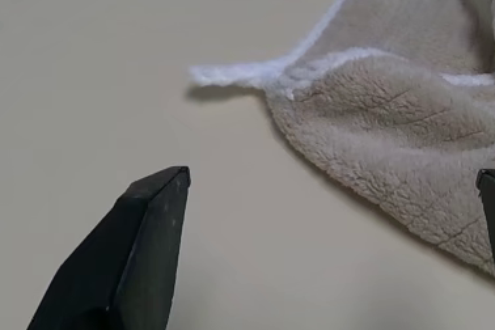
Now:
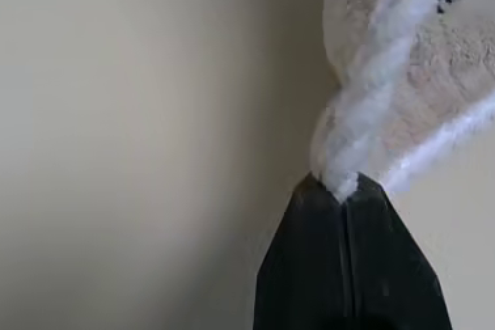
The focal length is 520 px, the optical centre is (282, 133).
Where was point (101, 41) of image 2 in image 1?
[179, 88]
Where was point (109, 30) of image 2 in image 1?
[181, 80]
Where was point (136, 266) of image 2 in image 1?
[259, 200]
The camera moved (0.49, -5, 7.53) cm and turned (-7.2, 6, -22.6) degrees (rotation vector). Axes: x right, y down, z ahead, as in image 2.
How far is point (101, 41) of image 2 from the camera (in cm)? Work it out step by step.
Match in image 1: (179, 88)
Lens distortion: small
Without the rotation = (179, 88) rotated by (7.2, -6, 22.6) degrees = (159, -28)
Shift in y = -28 - 41 = -69 px
Pixels from centre = -28 - 133 = -161 px
Depth = (focal length × move down - pixels from centre × move ahead) / shift = (520 × (-5) - (-161) × 7.53) / (-69) = (-2600 - (-1212.33)) / (-69) = -1387.67 / (-69) = 20.1 cm
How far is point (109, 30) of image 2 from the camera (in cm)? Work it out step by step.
Match in image 1: (181, 80)
Lens distortion: small
Without the rotation = (181, 80) rotated by (7.2, -6, 22.6) degrees = (164, -36)
Shift in y = -36 - 30 = -66 px
Pixels from centre = -36 - 133 = -169 px
Depth = (focal length × move down - pixels from centre × move ahead) / shift = (520 × (-5) - (-169) × 7.53) / (-66) = (-2600 - (-1272.57)) / (-66) = -1327.43 / (-66) = 20.1 cm
